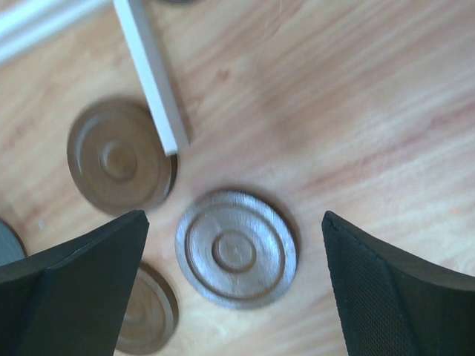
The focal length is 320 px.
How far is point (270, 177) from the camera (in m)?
0.261
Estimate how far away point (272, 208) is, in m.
0.259
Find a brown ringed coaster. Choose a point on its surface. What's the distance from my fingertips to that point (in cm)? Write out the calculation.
Where the fingertips would meet: at (230, 218), depth ≈ 14.9 cm
Brown ringed coaster: at (234, 245), depth ≈ 27.5 cm
Forward = object depth - fingertip depth = 27.5 - 14.9 = 12.6 cm
Right of the fingertips ≈ -0.2 cm
Down from the fingertips ≈ 4.0 cm
Straight-line distance = sqrt(forward^2 + right^2 + down^2) = sqrt(12.6^2 + (-0.2)^2 + 4.0^2) = 13.2 cm
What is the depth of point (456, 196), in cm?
22.6
